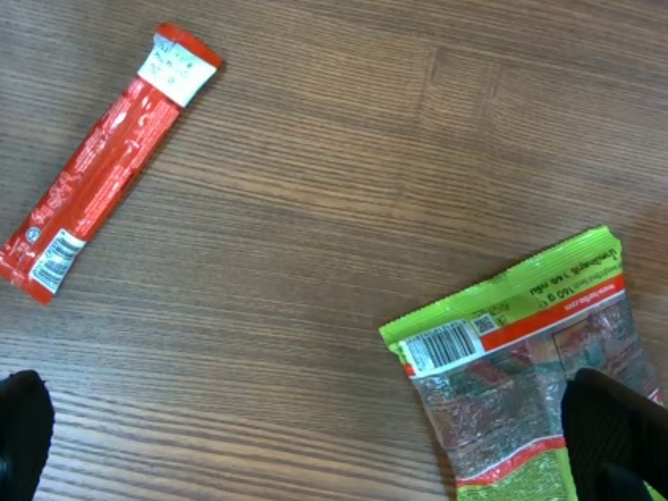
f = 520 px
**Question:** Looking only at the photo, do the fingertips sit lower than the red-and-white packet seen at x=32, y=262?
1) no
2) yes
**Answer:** 2

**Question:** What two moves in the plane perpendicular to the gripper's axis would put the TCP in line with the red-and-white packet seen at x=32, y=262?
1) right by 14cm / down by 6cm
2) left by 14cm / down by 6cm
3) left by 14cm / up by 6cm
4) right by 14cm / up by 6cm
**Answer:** 2

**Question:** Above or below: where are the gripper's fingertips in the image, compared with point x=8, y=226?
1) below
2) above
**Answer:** 1

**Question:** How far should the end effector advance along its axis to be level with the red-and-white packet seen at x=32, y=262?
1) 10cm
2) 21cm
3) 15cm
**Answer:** 3

